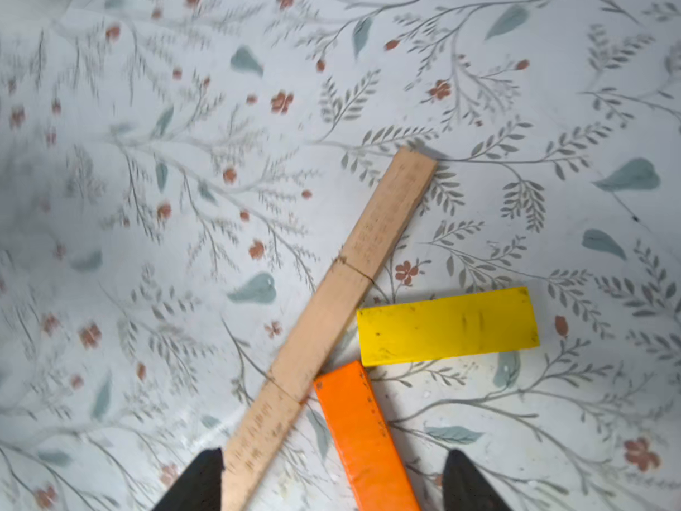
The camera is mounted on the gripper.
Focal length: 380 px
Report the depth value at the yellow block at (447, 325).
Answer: The picture puts the yellow block at (447, 325) at a depth of 0.20 metres.
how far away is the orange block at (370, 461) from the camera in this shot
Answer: The z-distance from the camera to the orange block at (370, 461) is 0.19 metres.
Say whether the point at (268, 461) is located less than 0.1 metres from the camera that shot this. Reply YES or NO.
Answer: NO
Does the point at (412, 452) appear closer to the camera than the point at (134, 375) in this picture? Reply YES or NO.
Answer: YES
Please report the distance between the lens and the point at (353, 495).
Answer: The point at (353, 495) sits 0.21 metres from the camera.
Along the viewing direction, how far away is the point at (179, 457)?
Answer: The distance from the camera to the point at (179, 457) is 0.23 metres.
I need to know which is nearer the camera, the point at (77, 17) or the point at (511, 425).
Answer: Comparing the point at (77, 17) with the point at (511, 425), the nearer to the camera is the point at (511, 425).
